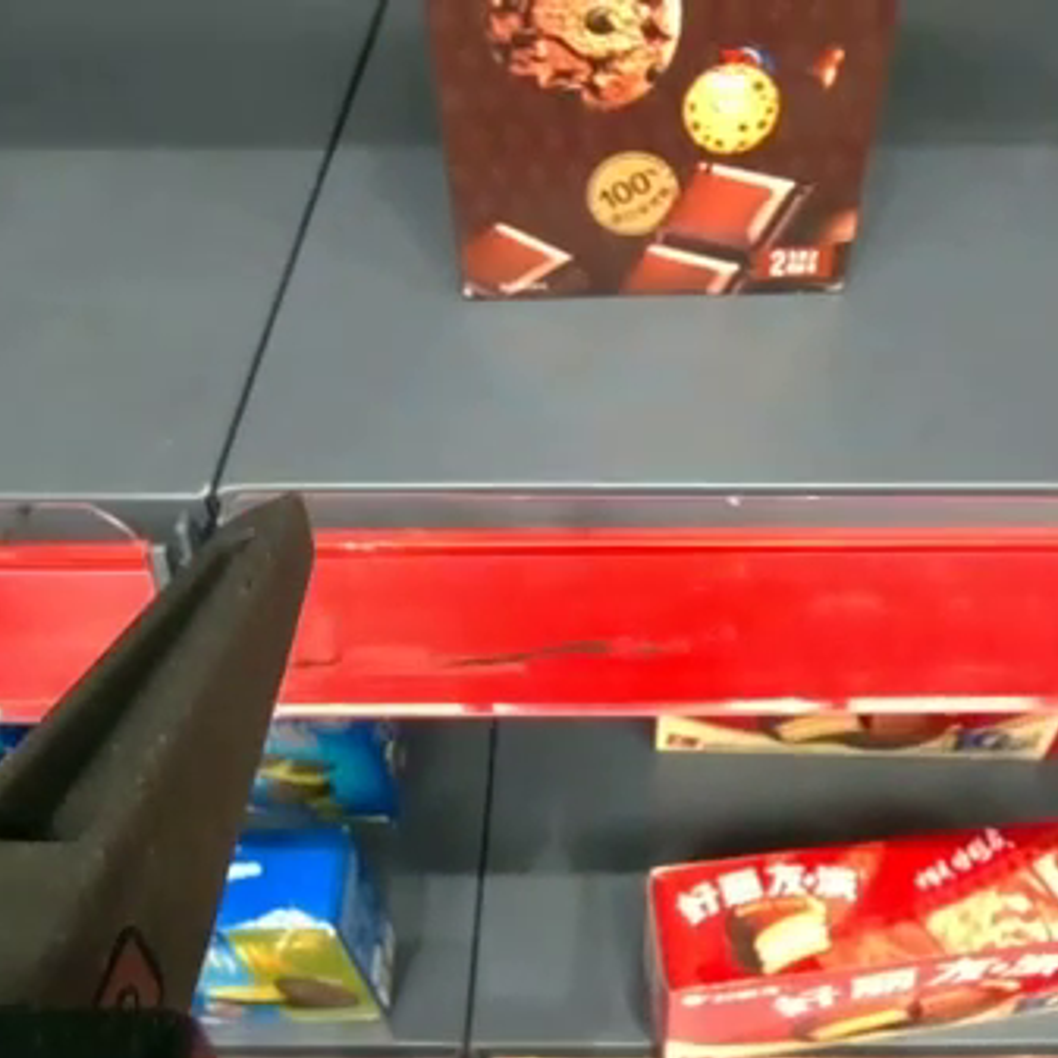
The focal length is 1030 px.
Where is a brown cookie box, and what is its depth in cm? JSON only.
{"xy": [660, 142], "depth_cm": 21.9}
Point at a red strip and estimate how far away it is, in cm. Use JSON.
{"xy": [676, 613], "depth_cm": 21.3}
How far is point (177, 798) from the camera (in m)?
0.086
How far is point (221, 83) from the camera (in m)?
0.309
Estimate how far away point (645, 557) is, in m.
0.206
